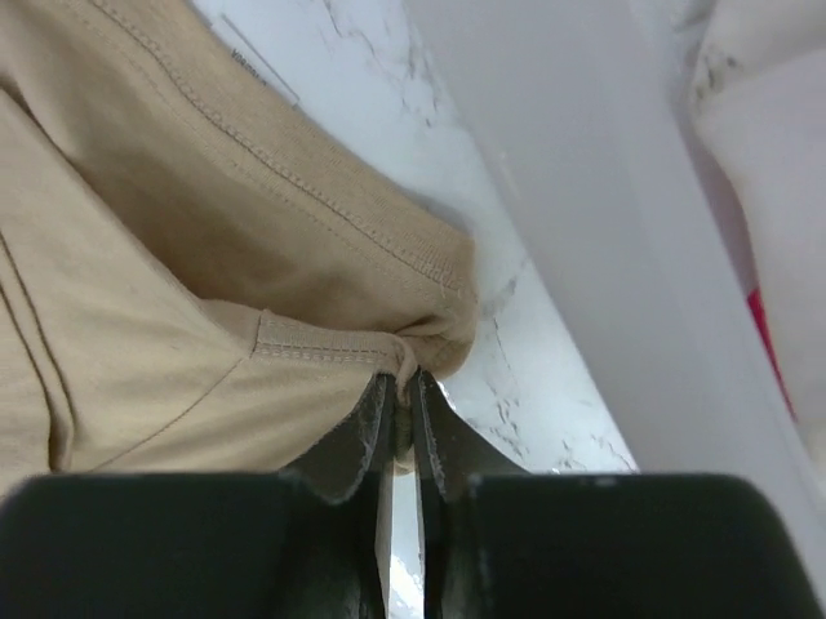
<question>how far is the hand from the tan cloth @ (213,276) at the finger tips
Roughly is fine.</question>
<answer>7cm</answer>
